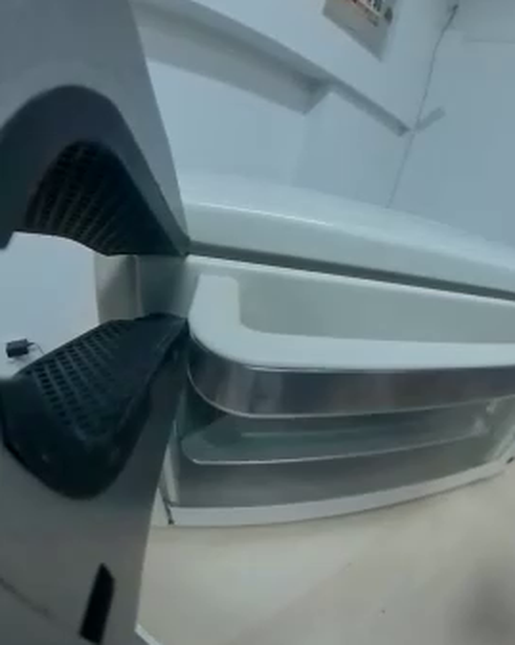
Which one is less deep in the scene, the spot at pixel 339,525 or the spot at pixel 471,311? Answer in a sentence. The spot at pixel 471,311 is in front.
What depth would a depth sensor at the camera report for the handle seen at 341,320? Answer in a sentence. That's 0.130 meters.
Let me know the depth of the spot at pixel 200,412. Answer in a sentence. Its depth is about 0.228 meters.
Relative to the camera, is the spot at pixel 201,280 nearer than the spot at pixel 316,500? yes
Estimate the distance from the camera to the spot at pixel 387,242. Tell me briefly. Somewhere near 0.113 meters.
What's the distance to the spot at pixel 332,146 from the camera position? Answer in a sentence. I'd estimate 1.121 meters.
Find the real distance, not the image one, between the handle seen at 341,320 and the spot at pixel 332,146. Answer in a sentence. My estimate is 1.295 meters.
